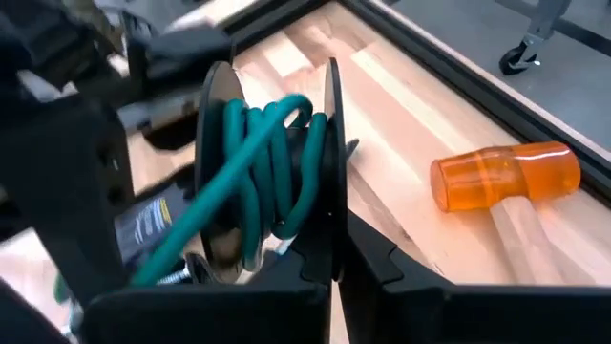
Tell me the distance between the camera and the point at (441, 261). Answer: Approximately 10.2 in.
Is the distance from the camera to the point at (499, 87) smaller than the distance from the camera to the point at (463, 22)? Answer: yes
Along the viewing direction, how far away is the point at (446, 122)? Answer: 12.8 in from the camera.
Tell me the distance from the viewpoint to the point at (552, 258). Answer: Around 8.3 in.
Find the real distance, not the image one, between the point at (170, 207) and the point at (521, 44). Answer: approx 53.8 in
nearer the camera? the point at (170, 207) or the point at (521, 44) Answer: That's the point at (170, 207).
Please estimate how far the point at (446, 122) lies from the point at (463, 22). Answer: They're about 56.9 in apart.
